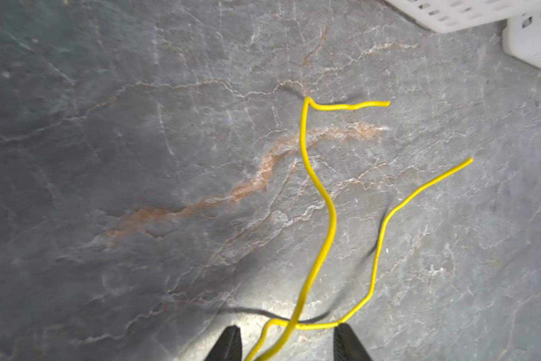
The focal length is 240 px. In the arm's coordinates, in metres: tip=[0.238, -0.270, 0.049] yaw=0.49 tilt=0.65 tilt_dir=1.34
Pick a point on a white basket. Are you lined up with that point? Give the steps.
White basket: at (441, 13)
Spot straight below the gripper: (249, 307)
Offset right in the image ≈ 0.121 m
Offset up in the image ≈ 0.169 m
Image right, in the arm's axes = (cos(yaw), sin(yaw)) = (cos(0.49), sin(0.49)) = (0.882, 0.471)
Image up, in the arm's axes = (-sin(yaw), cos(yaw)) = (-0.471, 0.882)
Move = offset right * image right + offset up * image up = 0.121 * (0.882, 0.471) + 0.169 * (-0.471, 0.882) = (0.027, 0.206) m
New position = tip + move = (0.238, -0.270) + (0.027, 0.206) = (0.265, -0.064) m
Length of the move = sqrt(0.027^2 + 0.206^2) = 0.208 m
Lined up (within 0.02 m)? 0.208 >= 0.02, so no
